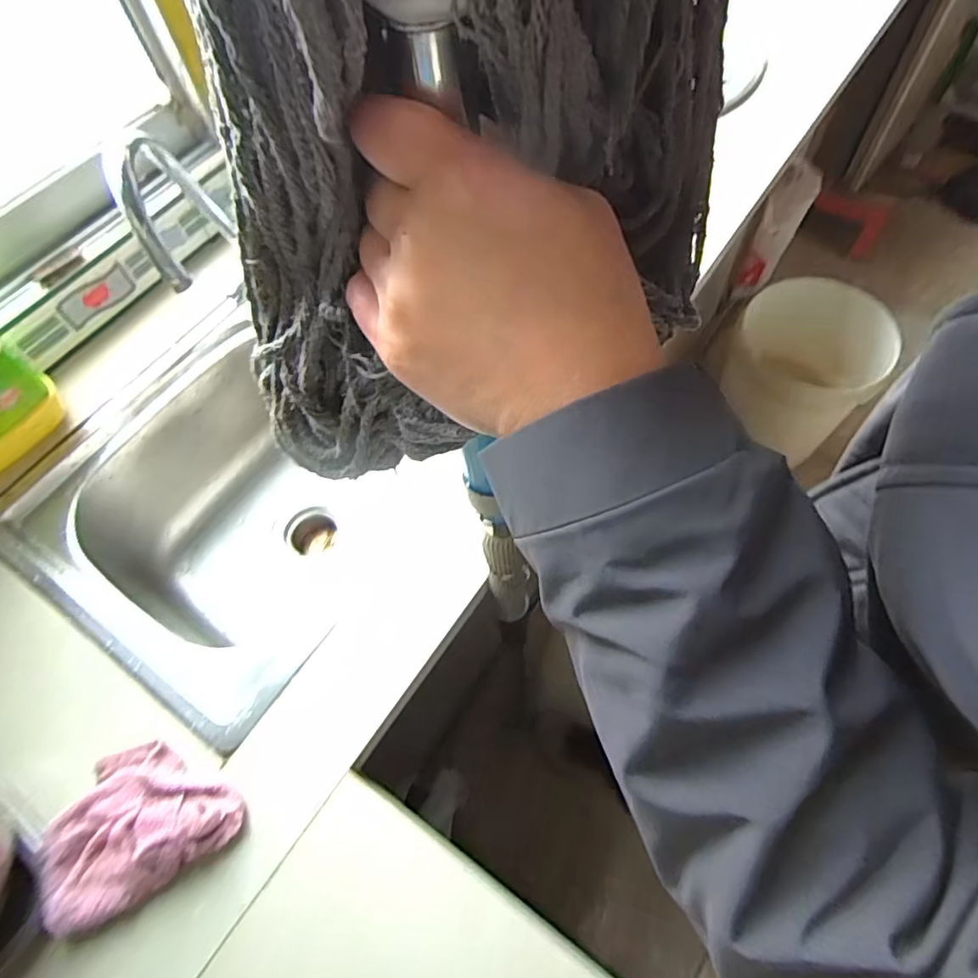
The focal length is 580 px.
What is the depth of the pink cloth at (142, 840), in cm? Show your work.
Opposite edges: (43, 926), (240, 791)
True size ≈ 18.9 cm
Size in pixels = √((240 − 43)² + (926 − 791)²) = 239 px
Distance from the camera = focal length × true size ÷ size in pixels = 580 × 18.9 ÷ 239 = 45.9 cm
